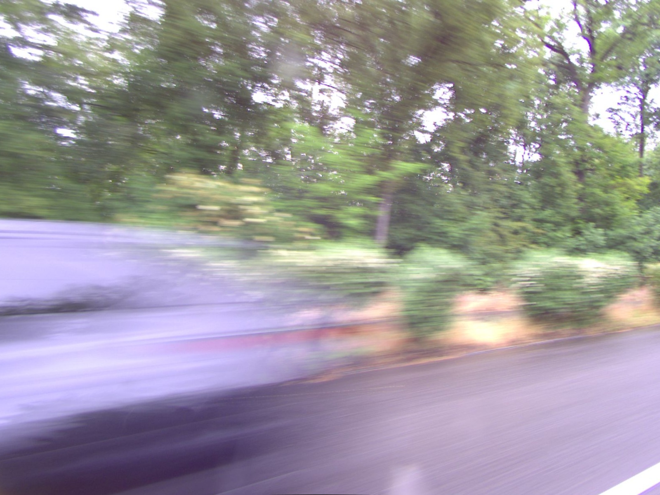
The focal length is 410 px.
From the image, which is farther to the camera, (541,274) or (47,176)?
(47,176)

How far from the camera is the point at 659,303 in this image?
10.9 m

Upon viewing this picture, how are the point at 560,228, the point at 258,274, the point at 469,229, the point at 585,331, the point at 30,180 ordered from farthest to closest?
the point at 560,228, the point at 469,229, the point at 30,180, the point at 585,331, the point at 258,274

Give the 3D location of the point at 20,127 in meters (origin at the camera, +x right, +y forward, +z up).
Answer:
(-8.42, 10.88, 3.12)

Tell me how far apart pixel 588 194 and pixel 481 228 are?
33.7 feet

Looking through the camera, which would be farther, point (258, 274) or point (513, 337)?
point (513, 337)

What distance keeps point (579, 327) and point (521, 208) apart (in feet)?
42.4

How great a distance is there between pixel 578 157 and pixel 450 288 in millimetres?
23451

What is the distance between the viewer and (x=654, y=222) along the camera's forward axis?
21.8 meters

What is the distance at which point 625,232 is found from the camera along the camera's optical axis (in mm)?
21964

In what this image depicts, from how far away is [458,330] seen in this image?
680cm

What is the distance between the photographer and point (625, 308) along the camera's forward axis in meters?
10.3

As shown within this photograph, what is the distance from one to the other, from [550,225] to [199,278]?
80.3 ft

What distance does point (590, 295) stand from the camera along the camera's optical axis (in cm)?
846

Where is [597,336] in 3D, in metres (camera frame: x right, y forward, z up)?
(5.72, 8.81, -1.84)

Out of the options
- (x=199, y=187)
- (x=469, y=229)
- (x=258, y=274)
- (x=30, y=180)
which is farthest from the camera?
(x=469, y=229)

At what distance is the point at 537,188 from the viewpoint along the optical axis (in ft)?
71.3

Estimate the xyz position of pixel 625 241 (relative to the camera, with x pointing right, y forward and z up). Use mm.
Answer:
(15283, 21309, 289)

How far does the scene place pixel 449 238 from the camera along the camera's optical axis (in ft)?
49.0

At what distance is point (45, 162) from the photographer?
12166 mm

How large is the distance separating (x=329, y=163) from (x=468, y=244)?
21.1 ft

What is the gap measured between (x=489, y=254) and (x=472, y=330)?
10.7 metres
